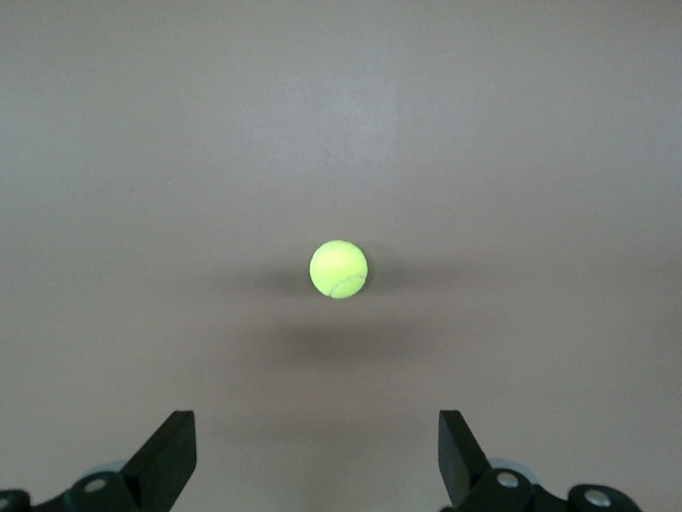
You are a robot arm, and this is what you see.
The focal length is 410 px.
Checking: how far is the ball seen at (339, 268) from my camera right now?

Around 45.8 centimeters.

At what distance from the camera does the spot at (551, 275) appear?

About 50.8 centimeters.

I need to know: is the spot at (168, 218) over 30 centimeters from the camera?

yep

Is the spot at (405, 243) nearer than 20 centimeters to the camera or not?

nope

